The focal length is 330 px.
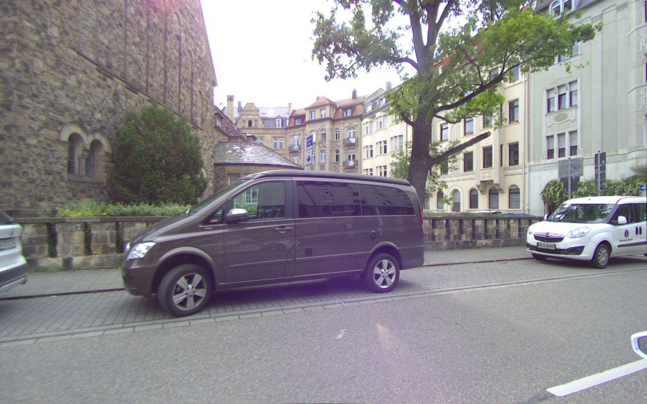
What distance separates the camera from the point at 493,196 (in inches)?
1238

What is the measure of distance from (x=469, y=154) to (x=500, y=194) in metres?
7.59

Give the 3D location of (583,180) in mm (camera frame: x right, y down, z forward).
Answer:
(18272, -1648, 23559)

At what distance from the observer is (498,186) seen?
3015 cm

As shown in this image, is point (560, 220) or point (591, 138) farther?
point (591, 138)

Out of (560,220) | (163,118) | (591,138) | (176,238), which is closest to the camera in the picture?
(176,238)

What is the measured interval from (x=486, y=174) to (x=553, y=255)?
78.4 feet

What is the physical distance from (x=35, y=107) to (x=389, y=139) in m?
40.3

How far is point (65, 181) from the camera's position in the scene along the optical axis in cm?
1145

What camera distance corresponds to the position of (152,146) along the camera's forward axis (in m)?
13.2

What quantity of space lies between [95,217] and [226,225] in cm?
450

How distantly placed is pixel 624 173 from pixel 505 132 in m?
9.79

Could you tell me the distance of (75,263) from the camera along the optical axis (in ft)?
23.3

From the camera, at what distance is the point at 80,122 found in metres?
12.0

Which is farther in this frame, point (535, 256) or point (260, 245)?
point (535, 256)

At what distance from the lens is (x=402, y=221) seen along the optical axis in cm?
586

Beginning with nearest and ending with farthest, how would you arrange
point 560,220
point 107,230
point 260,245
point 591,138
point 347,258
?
point 260,245, point 347,258, point 107,230, point 560,220, point 591,138

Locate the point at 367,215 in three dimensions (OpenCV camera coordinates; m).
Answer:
(0.70, 0.19, 5.57)

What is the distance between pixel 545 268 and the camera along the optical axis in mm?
8131

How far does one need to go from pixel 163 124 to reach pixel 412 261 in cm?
1244

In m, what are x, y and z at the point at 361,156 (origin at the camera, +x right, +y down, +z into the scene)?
(5.62, -7.41, 52.96)

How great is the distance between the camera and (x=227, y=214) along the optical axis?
459 centimetres

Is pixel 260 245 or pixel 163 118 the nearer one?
pixel 260 245
